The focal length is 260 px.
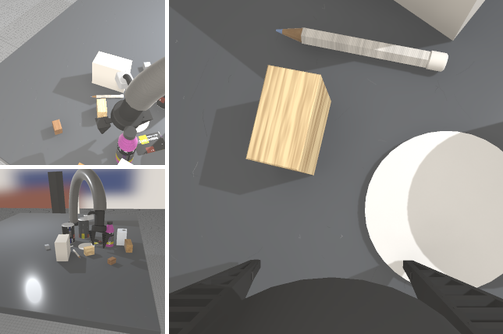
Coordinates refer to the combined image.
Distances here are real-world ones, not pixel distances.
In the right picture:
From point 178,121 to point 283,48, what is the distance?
85 mm

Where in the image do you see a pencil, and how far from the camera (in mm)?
(369, 47), 158 mm

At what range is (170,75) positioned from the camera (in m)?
0.182

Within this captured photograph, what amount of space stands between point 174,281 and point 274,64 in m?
0.156

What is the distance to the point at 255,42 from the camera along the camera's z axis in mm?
177

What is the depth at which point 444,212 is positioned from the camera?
15.0 cm

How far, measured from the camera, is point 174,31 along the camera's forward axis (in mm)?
184

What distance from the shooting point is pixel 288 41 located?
17.4 cm

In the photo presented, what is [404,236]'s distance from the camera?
0.152 meters

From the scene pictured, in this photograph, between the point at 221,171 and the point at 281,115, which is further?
the point at 221,171

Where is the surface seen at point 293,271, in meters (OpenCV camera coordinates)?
(-0.026, 0.065, 0.161)

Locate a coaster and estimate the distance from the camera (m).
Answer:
[449, 207], 0.150 m

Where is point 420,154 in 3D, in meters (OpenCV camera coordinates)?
(0.049, -0.007, 0.155)

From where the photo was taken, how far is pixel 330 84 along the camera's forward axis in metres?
0.169

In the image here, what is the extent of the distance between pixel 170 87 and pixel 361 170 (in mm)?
140

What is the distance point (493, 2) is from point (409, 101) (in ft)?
0.246

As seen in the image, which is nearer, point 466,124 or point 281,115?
point 281,115

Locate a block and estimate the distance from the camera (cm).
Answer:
[290,120], 12.8 cm

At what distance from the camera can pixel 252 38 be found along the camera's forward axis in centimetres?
17.7
